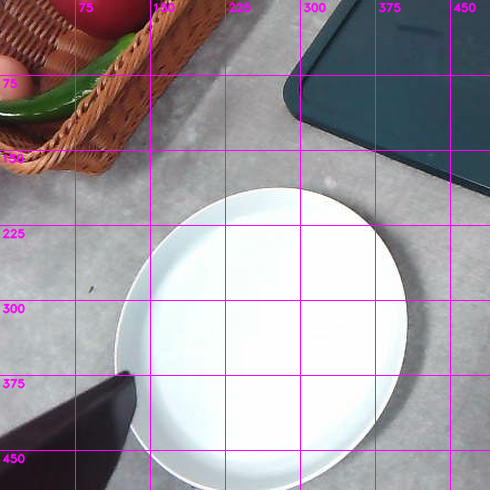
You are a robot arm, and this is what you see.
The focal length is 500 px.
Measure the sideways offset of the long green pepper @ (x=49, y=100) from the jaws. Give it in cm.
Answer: left: 21.4
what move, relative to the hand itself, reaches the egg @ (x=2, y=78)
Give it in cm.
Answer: left: 26.2, then up: 6.6, then forward: 34.0
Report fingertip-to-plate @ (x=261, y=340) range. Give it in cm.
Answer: 19.4
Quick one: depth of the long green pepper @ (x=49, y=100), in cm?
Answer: 39.9
